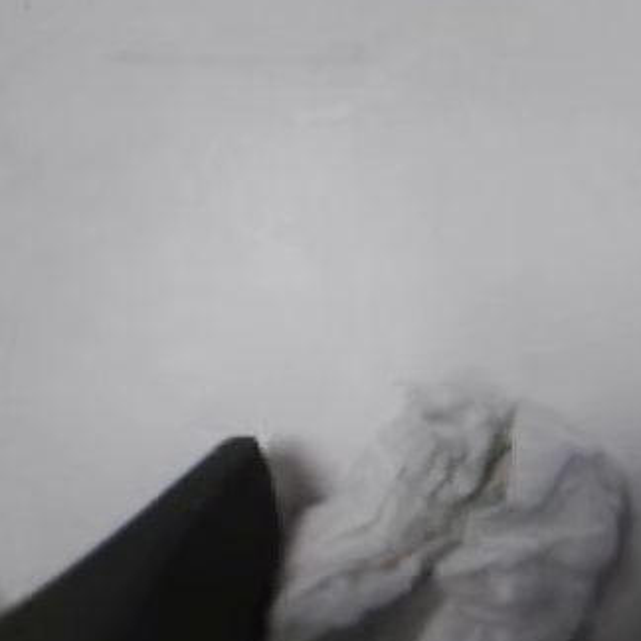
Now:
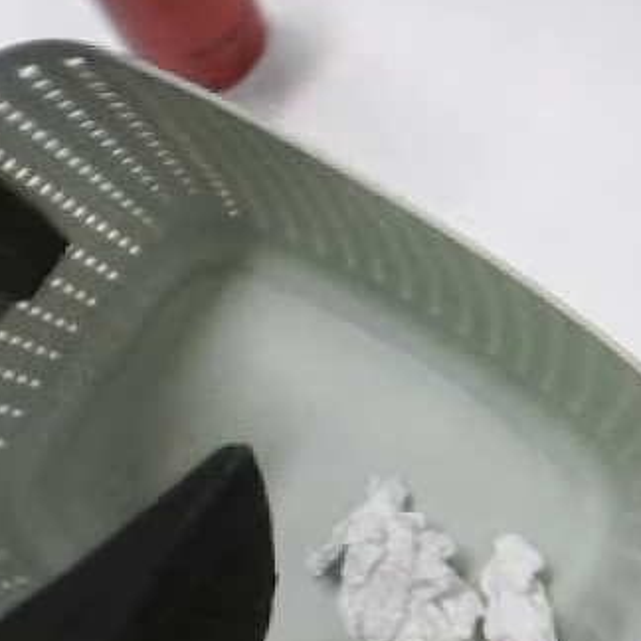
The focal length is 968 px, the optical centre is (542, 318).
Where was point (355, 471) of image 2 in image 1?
out of view
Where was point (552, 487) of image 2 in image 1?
out of view
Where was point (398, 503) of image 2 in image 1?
out of view
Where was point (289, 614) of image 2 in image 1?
out of view
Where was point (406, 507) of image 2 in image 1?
out of view
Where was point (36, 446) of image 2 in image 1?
out of view
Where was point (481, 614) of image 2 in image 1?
out of view
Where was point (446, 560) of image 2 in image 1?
out of view
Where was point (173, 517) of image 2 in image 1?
on the gripper
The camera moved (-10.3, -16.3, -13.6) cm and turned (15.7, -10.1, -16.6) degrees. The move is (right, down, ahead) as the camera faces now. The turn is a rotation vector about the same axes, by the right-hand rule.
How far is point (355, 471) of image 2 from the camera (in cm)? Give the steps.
Same point in image 1: out of view, so can't triangulate
Estimated depth ≈ 32.4 cm
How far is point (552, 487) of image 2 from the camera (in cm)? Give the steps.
Same point in image 1: out of view, so can't triangulate
Estimated depth ≈ 32.0 cm
